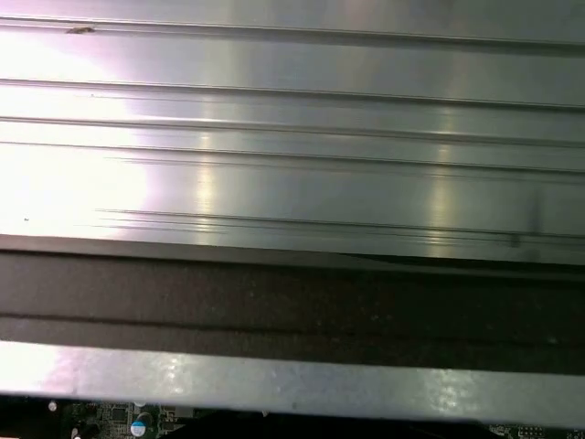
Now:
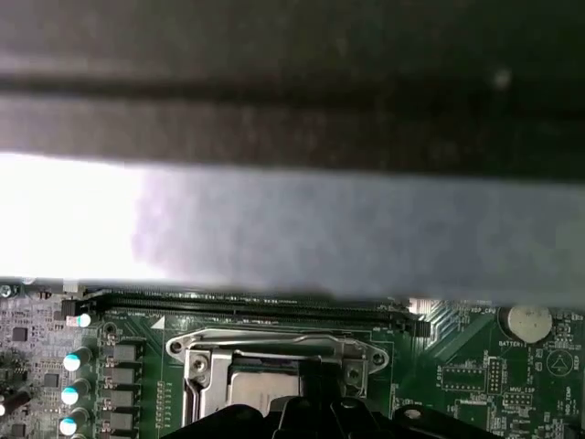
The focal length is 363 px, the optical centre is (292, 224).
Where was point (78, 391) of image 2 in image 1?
[144, 425]
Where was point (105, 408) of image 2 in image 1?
out of view
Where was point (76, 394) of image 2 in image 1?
[143, 428]
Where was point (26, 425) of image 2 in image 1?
out of view
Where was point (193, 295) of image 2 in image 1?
hidden
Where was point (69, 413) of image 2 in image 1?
out of view
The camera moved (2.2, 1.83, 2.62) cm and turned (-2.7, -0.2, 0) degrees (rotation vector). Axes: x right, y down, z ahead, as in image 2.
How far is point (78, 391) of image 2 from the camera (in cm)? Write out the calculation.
In image 1: (144, 425)
Lens distortion: small
Corrected for the turn = (144, 425) rotated by (2.7, 0.2, 0) degrees = (149, 403)
Shift in x = 149 − 78 = 71 px
Pixels from centre = 149 − 292 = -143 px
Depth = (focal length × move right − pixels from centre × move ahead) ÷ shift = (363 × 2.2 − (-143) × 2.62) ÷ 71 = (798.6 − (-374.66)) ÷ 71 = 1173.26 ÷ 71 = 16.5 cm
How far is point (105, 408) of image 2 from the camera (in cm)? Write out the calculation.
In image 1: out of view, so can't triangulate
Depth ≈ 16.8 cm
